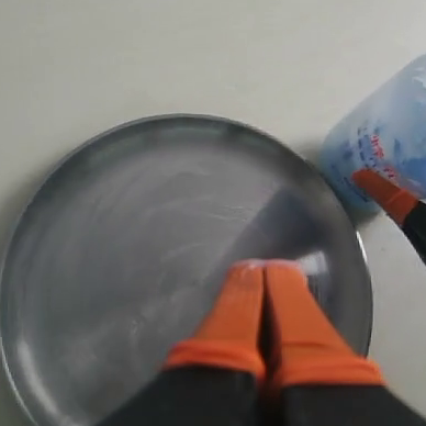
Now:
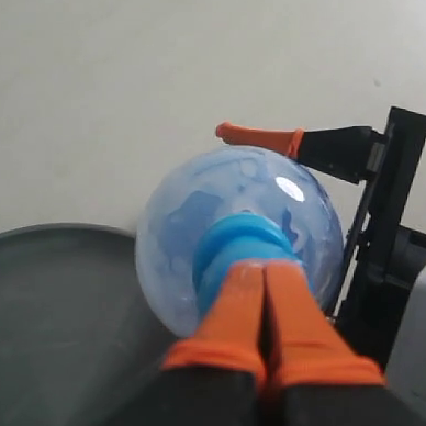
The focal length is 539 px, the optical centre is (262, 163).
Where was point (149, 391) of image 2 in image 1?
on the gripper
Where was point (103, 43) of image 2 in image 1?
[292, 21]
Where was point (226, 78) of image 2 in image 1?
[376, 75]
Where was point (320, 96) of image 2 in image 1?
out of view
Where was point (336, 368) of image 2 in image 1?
on the gripper
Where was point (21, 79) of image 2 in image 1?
[229, 25]
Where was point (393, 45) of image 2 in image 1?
out of view
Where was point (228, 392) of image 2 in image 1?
on the gripper
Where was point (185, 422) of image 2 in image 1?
on the gripper
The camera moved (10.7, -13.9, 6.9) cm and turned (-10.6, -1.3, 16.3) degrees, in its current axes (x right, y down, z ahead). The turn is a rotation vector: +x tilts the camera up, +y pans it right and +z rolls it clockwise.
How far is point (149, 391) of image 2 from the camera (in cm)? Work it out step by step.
Match in image 1: it moves with the camera, so can't triangulate
Depth by eye ≈ 7.0 cm
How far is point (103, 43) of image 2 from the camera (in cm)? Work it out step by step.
Match in image 1: (292, 21)
Lens distortion: small
Without the rotation = (292, 21) rotated by (10.6, 1.3, -16.3) degrees = (248, -96)
Shift in x = 248 - 103 = 145 px
Pixels from centre = 248 - 262 = -14 px
Depth = (focal length · move right - pixels from centre · move ahead) / shift = (539 · 10.7 - (-14) · 6.9) / 145 = (5767.3 - (-96.6)) / 145 = 5863.9 / 145 = 40.4 cm
